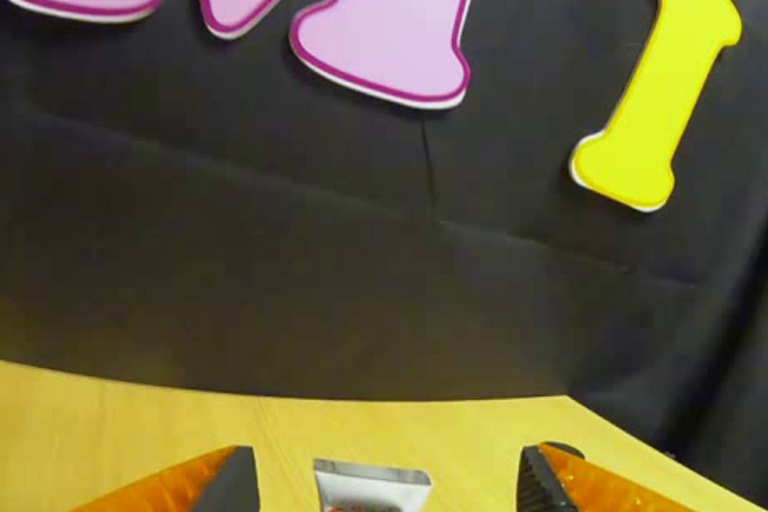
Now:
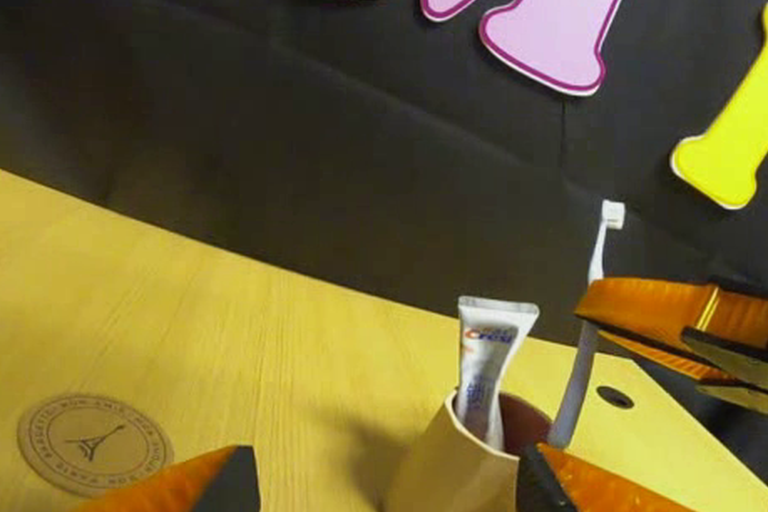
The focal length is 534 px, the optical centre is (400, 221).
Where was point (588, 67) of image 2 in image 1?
[447, 69]
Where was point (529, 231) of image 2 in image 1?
[402, 292]
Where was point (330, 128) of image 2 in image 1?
[115, 204]
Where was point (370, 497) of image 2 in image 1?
out of view
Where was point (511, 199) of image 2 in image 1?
[374, 256]
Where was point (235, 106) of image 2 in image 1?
out of view
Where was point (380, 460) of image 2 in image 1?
out of view
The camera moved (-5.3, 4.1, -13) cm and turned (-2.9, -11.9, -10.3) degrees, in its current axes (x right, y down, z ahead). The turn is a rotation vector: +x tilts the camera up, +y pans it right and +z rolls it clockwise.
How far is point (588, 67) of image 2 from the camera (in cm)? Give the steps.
In image 1: (447, 69)
Lens distortion: too large to triangulate
Estimated depth ≈ 50.4 cm
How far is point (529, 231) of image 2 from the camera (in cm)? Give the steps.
In image 1: (402, 292)
Lens distortion: too large to triangulate
Estimated depth ≈ 58.8 cm
